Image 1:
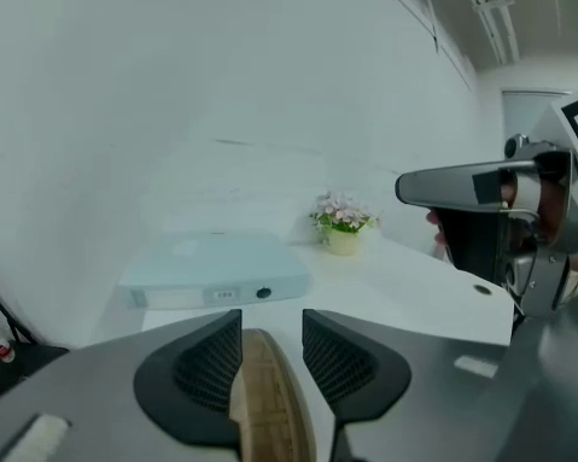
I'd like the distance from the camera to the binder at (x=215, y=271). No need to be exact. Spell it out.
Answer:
two hundred eighty-nine millimetres
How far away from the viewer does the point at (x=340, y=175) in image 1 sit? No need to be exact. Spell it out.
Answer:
six hundred eighteen millimetres
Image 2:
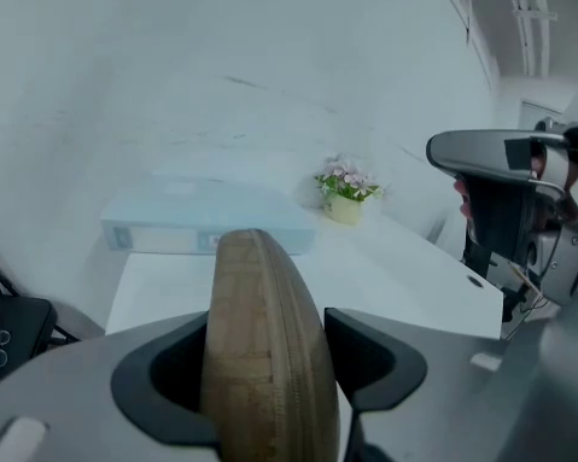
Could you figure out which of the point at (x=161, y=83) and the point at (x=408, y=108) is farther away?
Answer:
the point at (x=408, y=108)
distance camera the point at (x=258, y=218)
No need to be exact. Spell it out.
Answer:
two hundred eighty-four millimetres
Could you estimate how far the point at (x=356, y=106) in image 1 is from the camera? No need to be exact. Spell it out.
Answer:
five hundred seventy millimetres
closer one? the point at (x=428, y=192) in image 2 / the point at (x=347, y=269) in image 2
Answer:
the point at (x=347, y=269) in image 2
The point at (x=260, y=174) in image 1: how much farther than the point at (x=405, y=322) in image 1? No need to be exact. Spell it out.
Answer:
one hundred seventy-nine millimetres
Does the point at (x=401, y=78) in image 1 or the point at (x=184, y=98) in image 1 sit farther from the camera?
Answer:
the point at (x=401, y=78) in image 1
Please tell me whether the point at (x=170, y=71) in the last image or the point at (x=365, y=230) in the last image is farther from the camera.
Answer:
the point at (x=365, y=230) in the last image
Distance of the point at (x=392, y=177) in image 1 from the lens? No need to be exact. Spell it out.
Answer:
seven hundred sixty-four millimetres
